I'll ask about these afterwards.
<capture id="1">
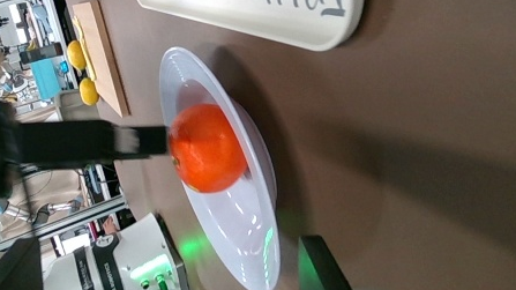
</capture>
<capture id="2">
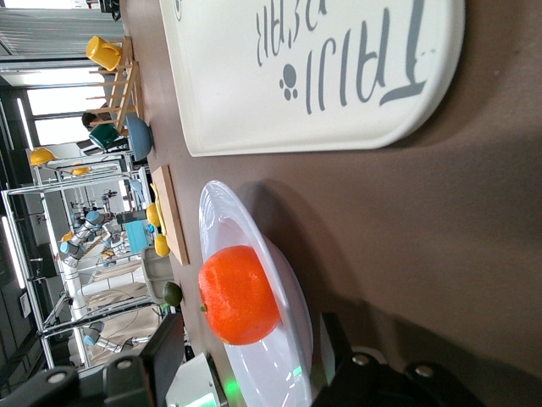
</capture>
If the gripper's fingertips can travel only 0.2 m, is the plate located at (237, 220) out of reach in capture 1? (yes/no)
yes
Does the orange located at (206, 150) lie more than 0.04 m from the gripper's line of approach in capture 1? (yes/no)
no
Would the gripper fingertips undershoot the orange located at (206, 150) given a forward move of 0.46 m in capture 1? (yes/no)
no
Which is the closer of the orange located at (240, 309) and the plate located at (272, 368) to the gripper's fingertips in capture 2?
the orange
